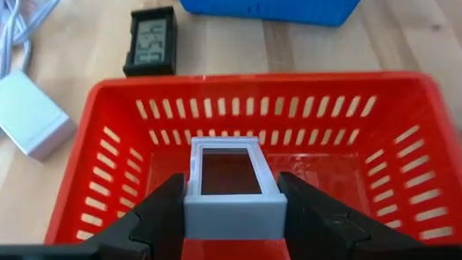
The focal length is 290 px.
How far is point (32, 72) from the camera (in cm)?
22.6
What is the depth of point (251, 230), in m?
0.093
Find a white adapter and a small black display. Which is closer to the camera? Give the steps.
White adapter: pixel (24, 113), depth ≈ 18.6 cm
Small black display: pixel (151, 41), depth ≈ 21.0 cm
Compare the depths: 18.6 < 21.0
Closer to the camera: white adapter
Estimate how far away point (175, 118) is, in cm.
15.3
